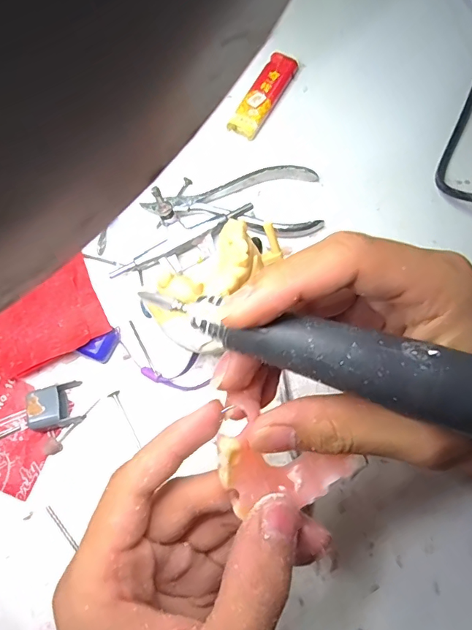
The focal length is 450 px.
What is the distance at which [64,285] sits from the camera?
0.280 m

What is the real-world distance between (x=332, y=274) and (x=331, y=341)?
2.1cm

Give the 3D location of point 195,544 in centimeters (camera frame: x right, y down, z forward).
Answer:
(-1.7, 9.4, 18.3)

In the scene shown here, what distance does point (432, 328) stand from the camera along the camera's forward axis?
14.8 centimetres

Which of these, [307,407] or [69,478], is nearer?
[307,407]

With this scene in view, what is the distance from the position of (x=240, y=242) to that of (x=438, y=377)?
0.129 m

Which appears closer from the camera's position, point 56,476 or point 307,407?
point 307,407

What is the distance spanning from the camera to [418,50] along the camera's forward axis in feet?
1.329

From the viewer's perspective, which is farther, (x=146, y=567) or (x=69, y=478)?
(x=69, y=478)

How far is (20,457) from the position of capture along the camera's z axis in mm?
259

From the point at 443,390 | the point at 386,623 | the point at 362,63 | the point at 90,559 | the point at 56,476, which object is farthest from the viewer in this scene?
the point at 362,63

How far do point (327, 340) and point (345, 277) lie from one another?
2.0 cm

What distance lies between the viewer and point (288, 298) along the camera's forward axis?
5.26 inches

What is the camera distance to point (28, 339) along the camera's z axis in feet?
0.873

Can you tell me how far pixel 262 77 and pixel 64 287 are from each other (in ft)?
0.715

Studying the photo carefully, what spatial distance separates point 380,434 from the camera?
151mm

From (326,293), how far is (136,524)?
0.337ft

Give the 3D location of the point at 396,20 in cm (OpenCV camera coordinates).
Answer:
(14.6, -26.8, 40.9)

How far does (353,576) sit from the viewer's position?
237 millimetres

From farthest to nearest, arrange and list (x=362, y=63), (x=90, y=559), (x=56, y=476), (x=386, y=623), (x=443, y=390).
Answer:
1. (x=362, y=63)
2. (x=56, y=476)
3. (x=386, y=623)
4. (x=90, y=559)
5. (x=443, y=390)

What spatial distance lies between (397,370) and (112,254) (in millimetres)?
222

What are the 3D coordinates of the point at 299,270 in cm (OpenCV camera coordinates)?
(1.9, -1.3, 13.5)

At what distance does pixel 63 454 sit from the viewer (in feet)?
0.852
